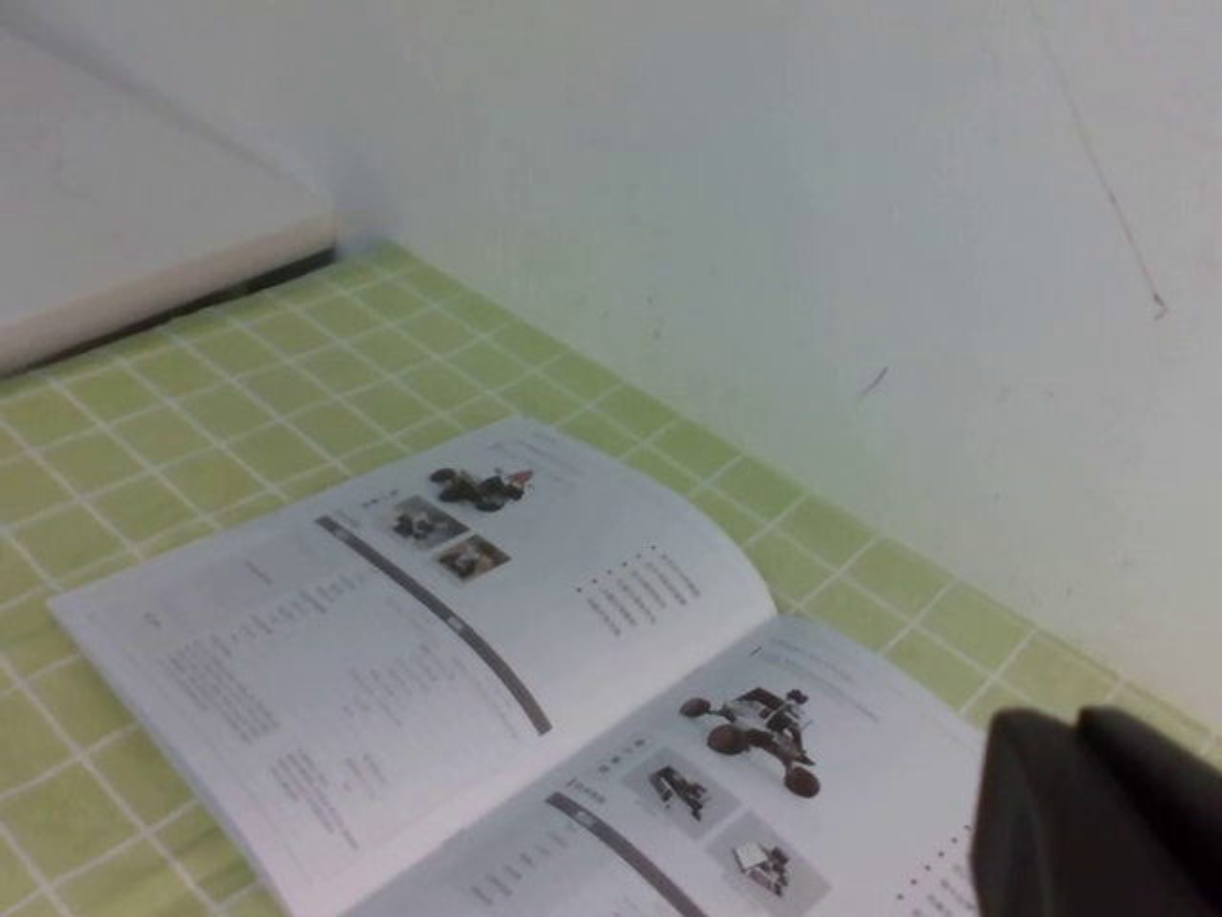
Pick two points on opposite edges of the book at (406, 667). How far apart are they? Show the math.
True size ≈ 35.4 cm
Edge pixels: (98, 667), (894, 667)
Apparent size = 894 - 98 = 796 px
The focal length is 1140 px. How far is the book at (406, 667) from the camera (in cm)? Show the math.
Distance from the camera = focal length * true size / apparent size = 1140 * 35.4 / 796 = 50.7 cm
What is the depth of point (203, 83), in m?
0.880
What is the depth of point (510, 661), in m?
0.507
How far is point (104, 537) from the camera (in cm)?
55.7
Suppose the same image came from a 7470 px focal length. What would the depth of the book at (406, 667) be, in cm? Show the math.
Distance from the camera = focal length * true size / apparent size = 7470 * 35.4 / 796 = 332.2 cm
